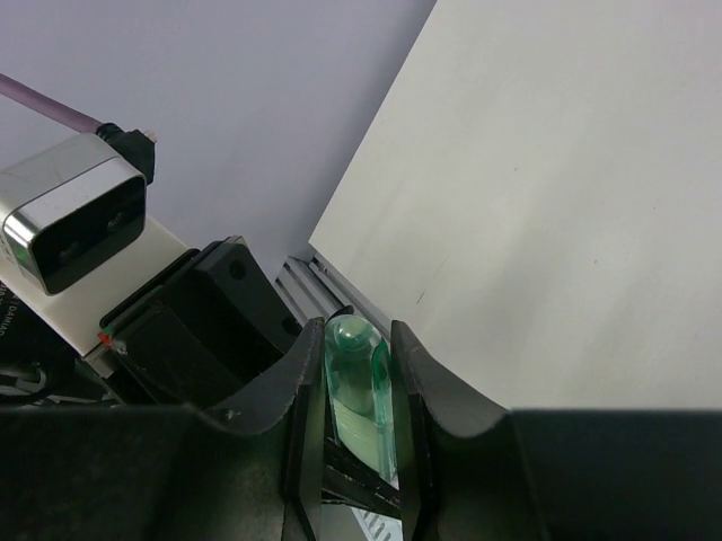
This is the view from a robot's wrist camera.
Roughly how far is the spot at pixel x=183, y=343 from the round-tipped pale green plastic cap @ x=359, y=389 in the actual scene in inches? Tell me briefly.
=> About 2.6 inches.
Roughly how far is the spot at pixel x=401, y=67 from the spot at pixel x=256, y=273 in the actual scene in inches? Tell me briefly.
=> About 22.5 inches.
Roughly how far is the spot at pixel x=701, y=207 from the spot at pixel x=589, y=69 in the actual scene in inches? Tell me briefly.
=> About 6.9 inches.
Roughly how far is the spot at pixel x=179, y=127 from the spot at pixel x=459, y=44 in the actual scene in inches? Tell me briefly.
=> About 15.1 inches.
how much further is the spot at pixel x=589, y=69 than the round-tipped pale green plastic cap @ x=359, y=389 from the cam
I need it in inches. Tell me briefly.
=> 9.5 inches.
Who is nearer to the camera, the spot at pixel x=183, y=343 or the spot at pixel x=256, y=273? Answer in a sentence.
=> It looks like the spot at pixel x=183, y=343 is nearer.
Estimate how far from the lens the spot at pixel x=459, y=44 is. I need it in inches. Answer in a sentence.
=> I'd say 22.0 inches.
What's the distance to the spot at pixel x=401, y=67 from the camera position in inches? Tell me briefly.
=> Around 25.9 inches.
